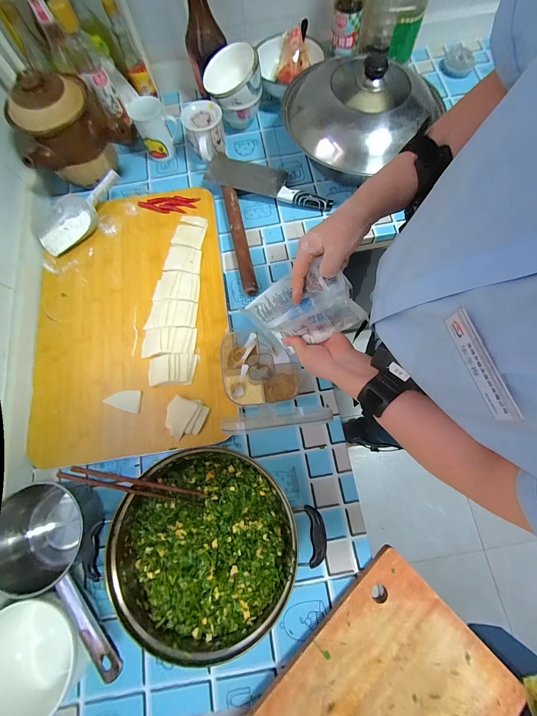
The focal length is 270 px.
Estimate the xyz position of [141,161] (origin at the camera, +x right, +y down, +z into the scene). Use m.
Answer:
(-0.313, -0.484, 0.709)

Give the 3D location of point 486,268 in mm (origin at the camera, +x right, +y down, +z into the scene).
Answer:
(139, -56, 170)

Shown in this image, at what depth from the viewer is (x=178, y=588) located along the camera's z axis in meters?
0.38

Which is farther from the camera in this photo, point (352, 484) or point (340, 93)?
point (340, 93)

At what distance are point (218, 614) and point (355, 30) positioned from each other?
118.3cm

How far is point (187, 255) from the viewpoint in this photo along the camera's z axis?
1.963 feet

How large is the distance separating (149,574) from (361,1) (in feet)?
4.01

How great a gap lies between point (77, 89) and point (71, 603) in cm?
88.0

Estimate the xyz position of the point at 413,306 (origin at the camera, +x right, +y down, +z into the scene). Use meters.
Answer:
(0.122, -0.042, 0.224)

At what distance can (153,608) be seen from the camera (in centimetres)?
38.3

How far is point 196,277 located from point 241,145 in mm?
385

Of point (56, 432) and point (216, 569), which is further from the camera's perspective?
point (56, 432)

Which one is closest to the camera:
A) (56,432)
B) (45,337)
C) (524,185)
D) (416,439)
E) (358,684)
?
(524,185)

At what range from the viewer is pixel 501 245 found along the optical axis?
0.16 m

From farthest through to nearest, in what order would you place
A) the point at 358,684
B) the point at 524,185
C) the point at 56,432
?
the point at 56,432 → the point at 358,684 → the point at 524,185

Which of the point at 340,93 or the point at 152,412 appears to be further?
the point at 340,93

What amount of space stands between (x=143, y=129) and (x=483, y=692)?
116.3 centimetres

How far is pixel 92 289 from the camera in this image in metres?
0.59

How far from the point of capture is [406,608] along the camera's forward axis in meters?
0.39

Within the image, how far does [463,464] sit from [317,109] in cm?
72.4

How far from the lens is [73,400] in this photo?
52.6cm

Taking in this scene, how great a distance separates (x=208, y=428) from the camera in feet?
1.62

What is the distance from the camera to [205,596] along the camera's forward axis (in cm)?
37.1
